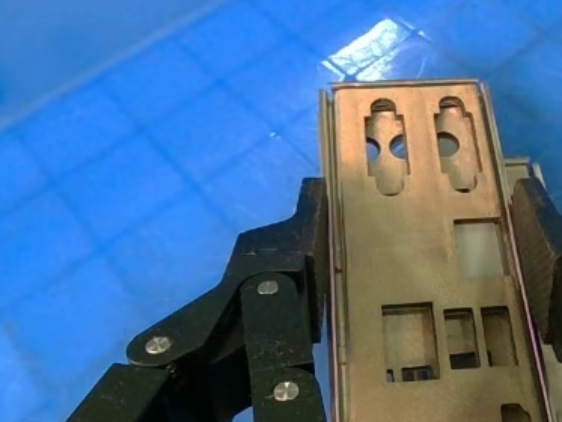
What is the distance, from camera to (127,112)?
222mm

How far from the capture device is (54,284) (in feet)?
0.625

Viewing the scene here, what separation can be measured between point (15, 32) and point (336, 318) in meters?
0.136

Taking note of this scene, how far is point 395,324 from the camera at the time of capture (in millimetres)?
150

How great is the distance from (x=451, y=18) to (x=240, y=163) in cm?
9.1

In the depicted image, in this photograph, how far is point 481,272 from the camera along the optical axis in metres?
0.152

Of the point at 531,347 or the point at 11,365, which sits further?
the point at 11,365

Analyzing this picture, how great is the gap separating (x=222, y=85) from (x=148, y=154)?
34 millimetres

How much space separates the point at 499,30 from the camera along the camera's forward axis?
0.706 feet

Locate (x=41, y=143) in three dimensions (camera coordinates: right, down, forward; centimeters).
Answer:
(-7.5, -2.2, 22.0)

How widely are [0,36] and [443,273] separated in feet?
0.493

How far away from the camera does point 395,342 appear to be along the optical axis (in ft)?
0.483

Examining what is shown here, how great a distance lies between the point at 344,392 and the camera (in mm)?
141

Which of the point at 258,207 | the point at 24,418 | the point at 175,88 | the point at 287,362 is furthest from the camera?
the point at 175,88

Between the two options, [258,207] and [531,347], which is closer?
[531,347]

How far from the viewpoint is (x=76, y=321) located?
18.3 centimetres

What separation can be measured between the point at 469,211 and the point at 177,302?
0.080m

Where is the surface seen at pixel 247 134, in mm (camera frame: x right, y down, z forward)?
(-10, -24, 208)

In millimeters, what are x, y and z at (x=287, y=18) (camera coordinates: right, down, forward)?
(3, -69, 235)

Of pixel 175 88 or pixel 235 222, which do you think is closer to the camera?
pixel 235 222

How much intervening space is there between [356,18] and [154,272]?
0.113m

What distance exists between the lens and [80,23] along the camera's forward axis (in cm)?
22.0

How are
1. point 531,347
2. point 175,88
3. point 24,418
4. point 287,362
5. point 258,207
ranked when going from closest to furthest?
point 287,362 → point 531,347 → point 24,418 → point 258,207 → point 175,88
